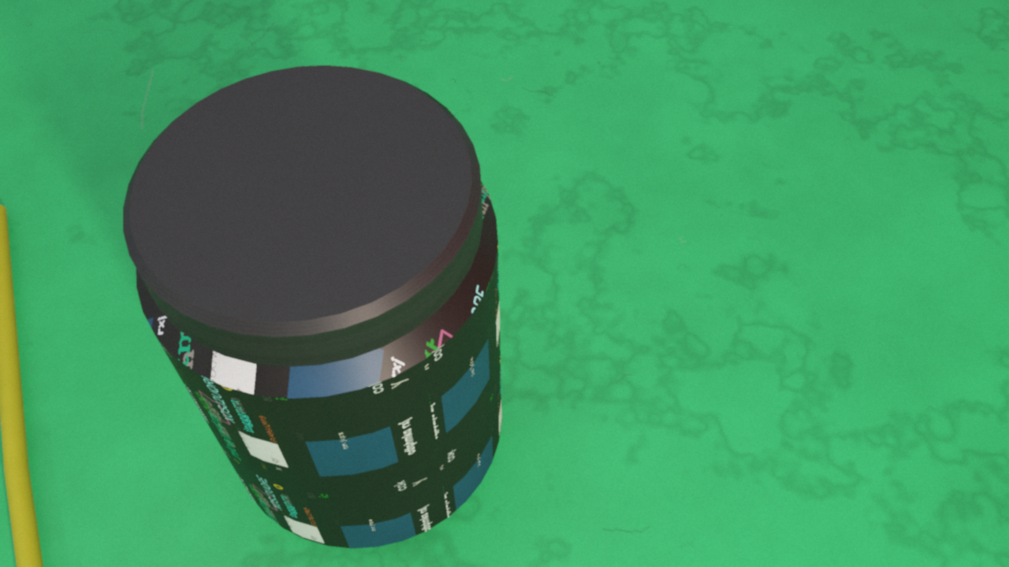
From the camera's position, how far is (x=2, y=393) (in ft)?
0.94

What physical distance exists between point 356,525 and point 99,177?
18.3cm

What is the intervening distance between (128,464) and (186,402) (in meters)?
0.03

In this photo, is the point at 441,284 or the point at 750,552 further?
the point at 750,552

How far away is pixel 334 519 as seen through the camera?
0.24 meters

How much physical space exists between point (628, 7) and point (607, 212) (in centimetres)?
11.5

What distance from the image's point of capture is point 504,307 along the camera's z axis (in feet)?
1.02

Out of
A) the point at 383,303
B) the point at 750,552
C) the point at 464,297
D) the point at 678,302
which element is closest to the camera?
the point at 383,303

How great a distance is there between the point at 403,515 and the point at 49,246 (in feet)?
0.57

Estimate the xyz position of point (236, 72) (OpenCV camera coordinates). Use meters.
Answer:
(-0.109, -0.086, 0.377)

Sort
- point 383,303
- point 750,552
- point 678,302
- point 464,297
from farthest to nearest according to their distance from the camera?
point 678,302 > point 750,552 > point 464,297 > point 383,303

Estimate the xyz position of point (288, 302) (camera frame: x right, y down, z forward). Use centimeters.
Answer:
(-4.1, 0.3, 17.5)

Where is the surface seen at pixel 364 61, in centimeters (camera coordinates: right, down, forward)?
(-5.7, -9.1, 38.0)

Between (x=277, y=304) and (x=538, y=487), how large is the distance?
125 mm

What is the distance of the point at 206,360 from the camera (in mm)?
188

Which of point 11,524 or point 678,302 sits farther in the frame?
point 678,302

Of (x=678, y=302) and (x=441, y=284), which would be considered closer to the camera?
(x=441, y=284)

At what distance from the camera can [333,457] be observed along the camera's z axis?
0.685 ft

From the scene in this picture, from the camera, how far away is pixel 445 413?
215 millimetres

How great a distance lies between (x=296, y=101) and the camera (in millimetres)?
206

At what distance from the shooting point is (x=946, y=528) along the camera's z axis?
0.27 m

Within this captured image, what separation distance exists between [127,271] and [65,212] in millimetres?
39

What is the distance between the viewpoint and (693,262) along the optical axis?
320 mm
